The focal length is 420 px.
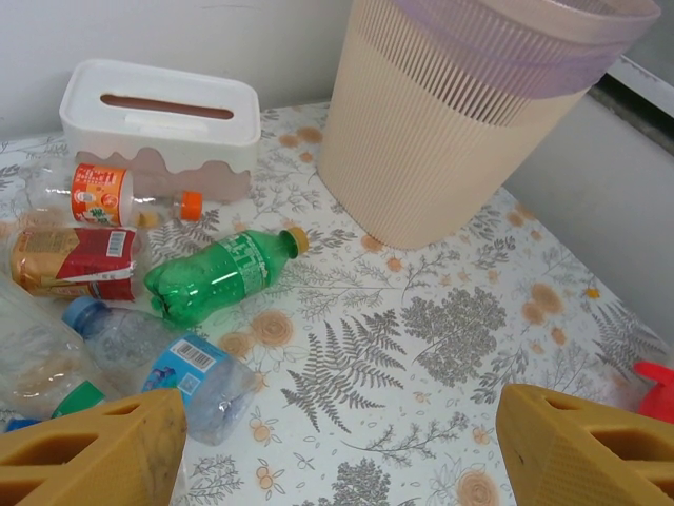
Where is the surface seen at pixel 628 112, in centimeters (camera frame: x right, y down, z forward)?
(42.3, -20.2, 58.7)

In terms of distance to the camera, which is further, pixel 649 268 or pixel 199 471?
pixel 649 268

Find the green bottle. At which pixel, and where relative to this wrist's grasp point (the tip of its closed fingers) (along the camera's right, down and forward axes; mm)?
[216,276], offset (-103, -14, 267)

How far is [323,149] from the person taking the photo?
540 mm

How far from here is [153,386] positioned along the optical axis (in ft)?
0.952

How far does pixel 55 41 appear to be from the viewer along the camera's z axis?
1.485ft

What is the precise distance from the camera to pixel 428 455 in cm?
36.9

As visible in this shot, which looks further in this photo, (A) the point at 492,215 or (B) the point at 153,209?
(A) the point at 492,215

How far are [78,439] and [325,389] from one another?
1.073ft

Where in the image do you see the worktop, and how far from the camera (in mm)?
(421,348), 439 mm

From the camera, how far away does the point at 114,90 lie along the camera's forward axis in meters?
0.430

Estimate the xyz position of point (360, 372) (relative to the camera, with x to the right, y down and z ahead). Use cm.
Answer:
(2.7, 11.6, 40.2)

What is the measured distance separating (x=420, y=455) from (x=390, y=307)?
6.05 inches

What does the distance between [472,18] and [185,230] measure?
335 mm

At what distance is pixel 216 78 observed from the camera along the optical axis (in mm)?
484

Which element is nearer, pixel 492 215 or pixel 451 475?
pixel 451 475

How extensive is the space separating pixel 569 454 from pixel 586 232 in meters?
0.722

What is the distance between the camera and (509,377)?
0.446 meters

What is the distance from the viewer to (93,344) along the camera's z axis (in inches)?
12.44
